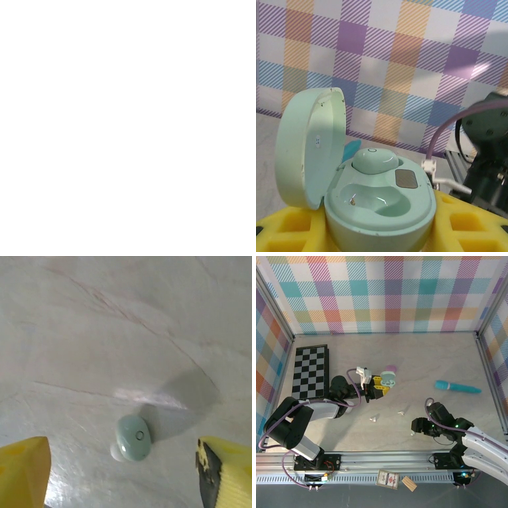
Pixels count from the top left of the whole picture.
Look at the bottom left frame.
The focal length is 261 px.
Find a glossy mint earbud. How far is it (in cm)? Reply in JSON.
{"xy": [134, 436], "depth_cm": 11.8}
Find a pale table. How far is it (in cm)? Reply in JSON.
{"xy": [241, 291], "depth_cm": 9.4}
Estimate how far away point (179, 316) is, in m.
0.108
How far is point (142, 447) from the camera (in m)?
0.118
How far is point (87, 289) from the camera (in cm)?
13.2
